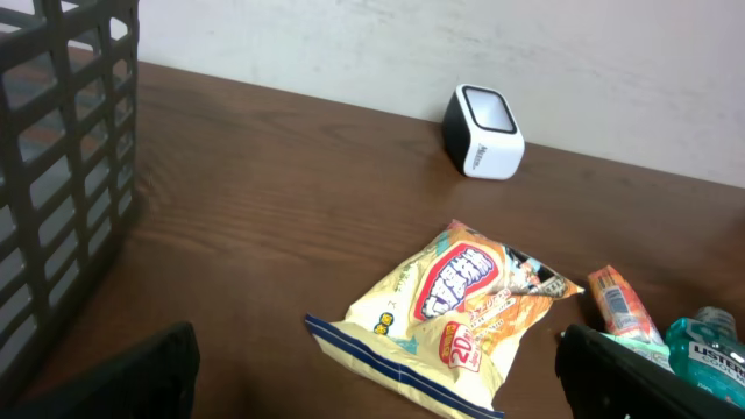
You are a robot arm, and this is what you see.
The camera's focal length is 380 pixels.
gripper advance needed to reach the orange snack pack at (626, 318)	17.3 cm
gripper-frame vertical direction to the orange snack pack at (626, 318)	down
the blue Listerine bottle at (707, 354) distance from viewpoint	31.1 cm
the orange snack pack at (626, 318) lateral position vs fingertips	right 21.2 cm
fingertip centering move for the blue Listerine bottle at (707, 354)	right 27.7 cm; down 17.3 cm
